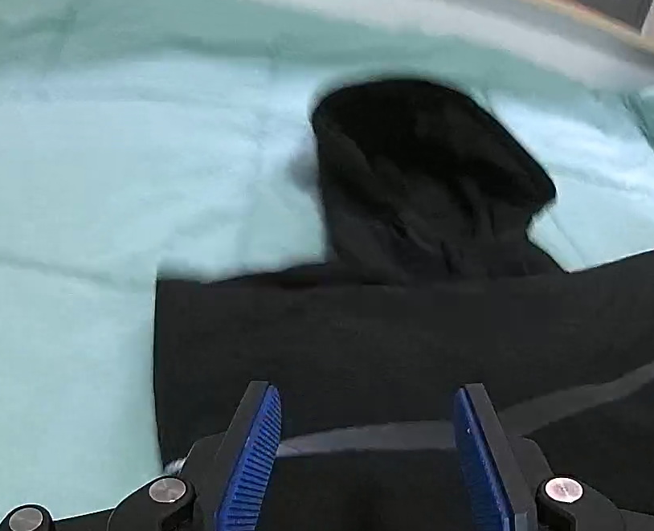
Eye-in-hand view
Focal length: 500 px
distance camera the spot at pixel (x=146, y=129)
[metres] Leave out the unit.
0.517
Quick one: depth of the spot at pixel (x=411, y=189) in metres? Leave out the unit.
0.497
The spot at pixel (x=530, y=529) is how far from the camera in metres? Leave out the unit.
0.067
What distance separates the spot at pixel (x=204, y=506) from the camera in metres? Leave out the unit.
0.075
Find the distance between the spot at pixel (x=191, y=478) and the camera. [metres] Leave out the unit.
0.082
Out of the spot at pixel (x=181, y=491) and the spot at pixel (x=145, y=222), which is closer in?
spot at pixel (x=181, y=491)
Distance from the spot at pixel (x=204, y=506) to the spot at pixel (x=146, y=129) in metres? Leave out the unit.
0.514
